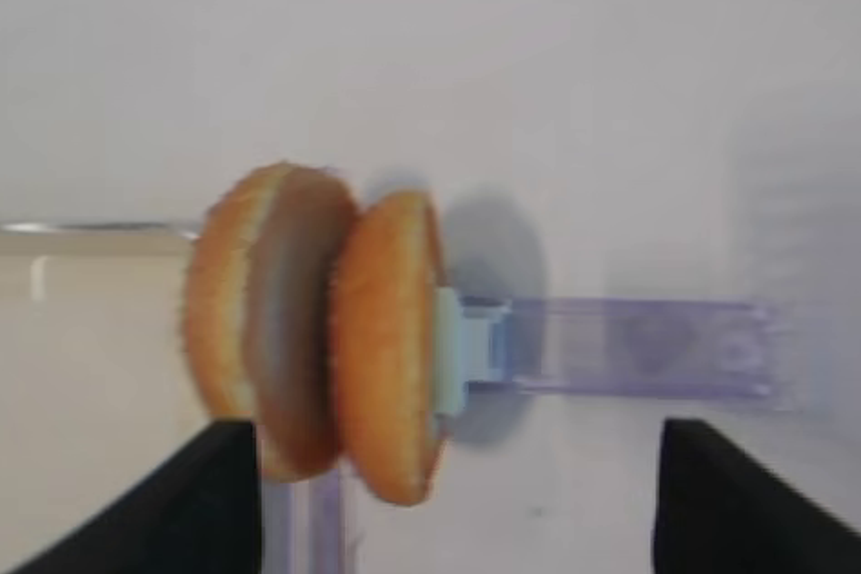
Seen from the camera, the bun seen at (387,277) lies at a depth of 8.9 inches.
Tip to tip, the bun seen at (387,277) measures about 3.3 inches.
